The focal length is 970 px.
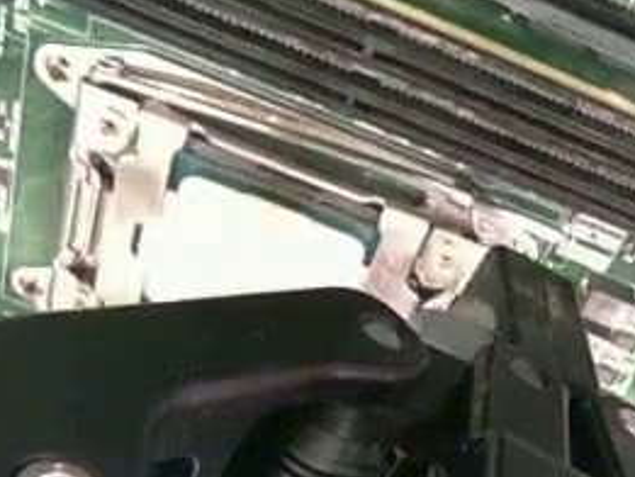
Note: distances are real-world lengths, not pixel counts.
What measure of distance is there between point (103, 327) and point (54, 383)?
0.010 meters

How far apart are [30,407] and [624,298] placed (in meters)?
0.141

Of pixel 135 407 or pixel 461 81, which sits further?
pixel 461 81

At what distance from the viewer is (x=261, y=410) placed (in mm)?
96

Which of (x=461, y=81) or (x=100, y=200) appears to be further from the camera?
(x=100, y=200)

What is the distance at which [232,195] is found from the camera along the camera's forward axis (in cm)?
19.6

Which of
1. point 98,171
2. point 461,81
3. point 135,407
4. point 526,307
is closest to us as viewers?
point 135,407

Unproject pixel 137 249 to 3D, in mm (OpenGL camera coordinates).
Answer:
(-37, -3, -210)

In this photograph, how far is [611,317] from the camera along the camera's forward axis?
7.53 inches

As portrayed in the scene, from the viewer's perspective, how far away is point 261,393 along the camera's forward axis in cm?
9.5

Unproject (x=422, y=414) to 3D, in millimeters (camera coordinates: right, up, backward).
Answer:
(12, -21, -112)

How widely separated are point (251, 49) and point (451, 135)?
0.039 meters

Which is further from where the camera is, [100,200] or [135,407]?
[100,200]

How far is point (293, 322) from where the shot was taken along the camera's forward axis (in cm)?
10.6

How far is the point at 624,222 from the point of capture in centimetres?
18.2

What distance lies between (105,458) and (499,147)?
0.121 meters

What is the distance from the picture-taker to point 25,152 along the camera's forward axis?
0.692ft

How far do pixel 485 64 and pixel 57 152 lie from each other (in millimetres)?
91

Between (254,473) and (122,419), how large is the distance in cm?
2.9

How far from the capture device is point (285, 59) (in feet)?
0.597

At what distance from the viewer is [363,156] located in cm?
19.1

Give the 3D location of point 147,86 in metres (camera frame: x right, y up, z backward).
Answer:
(-0.031, 0.028, -0.192)

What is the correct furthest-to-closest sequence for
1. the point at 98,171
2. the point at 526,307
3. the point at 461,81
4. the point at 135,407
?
the point at 98,171 → the point at 461,81 → the point at 526,307 → the point at 135,407
